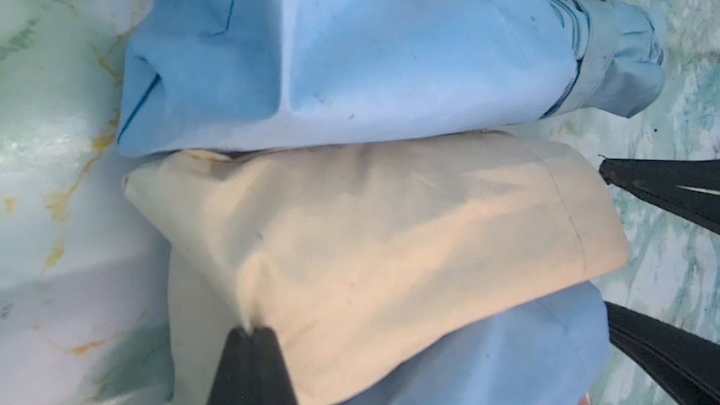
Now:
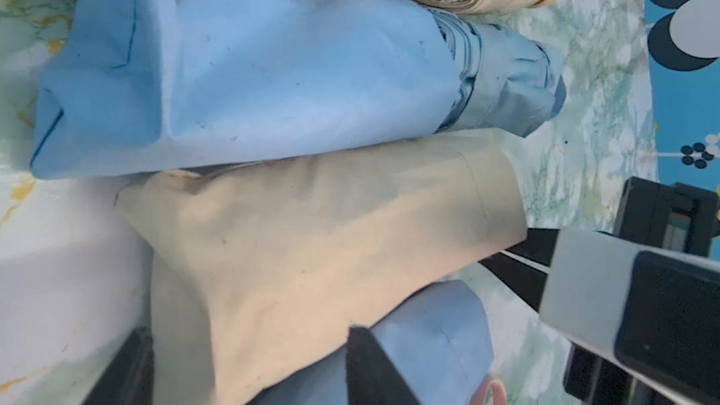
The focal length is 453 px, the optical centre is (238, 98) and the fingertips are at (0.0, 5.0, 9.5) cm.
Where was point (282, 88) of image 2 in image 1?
[399, 63]
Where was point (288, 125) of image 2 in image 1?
[404, 105]
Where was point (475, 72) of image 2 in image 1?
[583, 53]
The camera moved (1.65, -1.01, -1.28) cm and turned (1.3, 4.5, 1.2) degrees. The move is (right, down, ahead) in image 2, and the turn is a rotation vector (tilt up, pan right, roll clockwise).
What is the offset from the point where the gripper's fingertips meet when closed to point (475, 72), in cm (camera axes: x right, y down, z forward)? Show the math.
Match in image 1: (583, 53)
Lens distortion: small
Without the rotation = (583, 53) rotated by (-1.3, -4.5, -1.2) degrees = (528, 59)
Shift in x = 528 - 475 = 53 px
Pixels from centre = 528 - 238 = 290 px
Depth = (focal length × move right - pixels from centre × move ahead) / shift = (453 × 1.65 - 290 × (-1.28)) / 53 = (747.45 - (-371.2)) / 53 = 1118.65 / 53 = 21.1 cm
Right of the camera = (x - centre x) × depth / focal length = (475 - 238) × 21.1 / 453 = 11.0 cm
Down from the camera = (y - centre y) × depth / focal length = (72 - 98) × 21.1 / 453 = -1.2 cm
From the fingertips = (right, down, depth) - fingertips = (11.0, -1.2, 21.1) - (0.0, 5.0, 9.5) = (11.0, -6.2, 11.6) cm
Between the fingers? no
